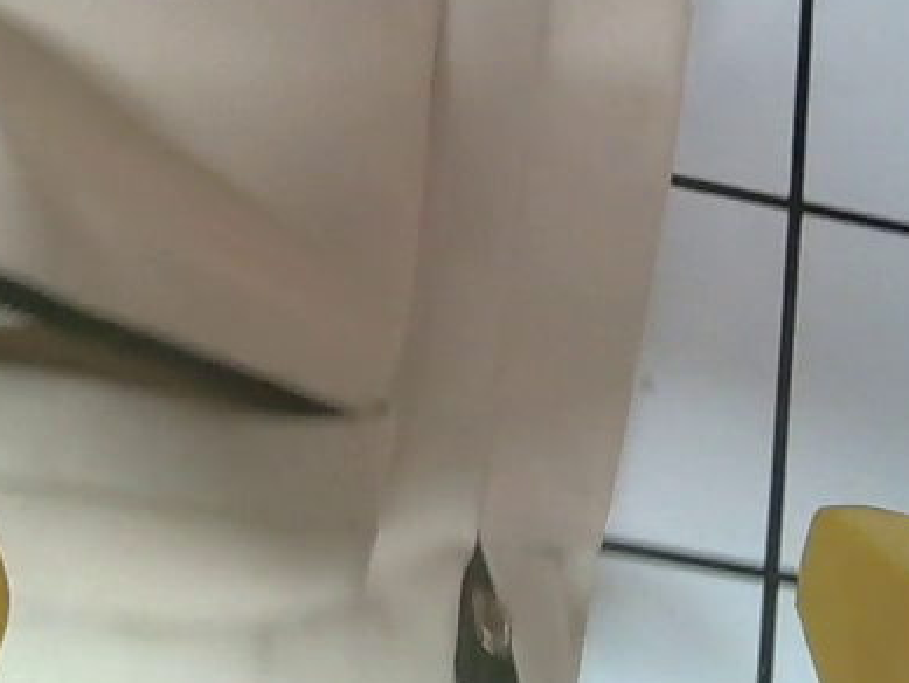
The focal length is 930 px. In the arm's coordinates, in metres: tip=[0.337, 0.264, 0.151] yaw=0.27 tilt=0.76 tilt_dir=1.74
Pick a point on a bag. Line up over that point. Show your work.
Bag: pixel (160, 64)
Where the gripper would land: (359, 535)
Error right in the image ≈ -0.037 m
Error up in the image ≈ 0.084 m
Image right, in the arm's axes = (cos(yaw), sin(yaw)) = (cos(0.27), sin(0.27)) = (0.964, 0.267)
Image up, in the arm's axes = (-sin(yaw), cos(yaw)) = (-0.267, 0.964)
Move = error right × image right + error up × image up = -0.037 × (0.964, 0.267) + 0.084 × (-0.267, 0.964) = (-0.058, 0.071) m
New position = tip + move = (0.337, 0.264) + (-0.058, 0.071) = (0.279, 0.335) m
Distance to move = √((-0.058)² + 0.071²) = 0.092 m
Lined up before the move (within 0.02 m)? 0.092 ≥ 0.02, so no
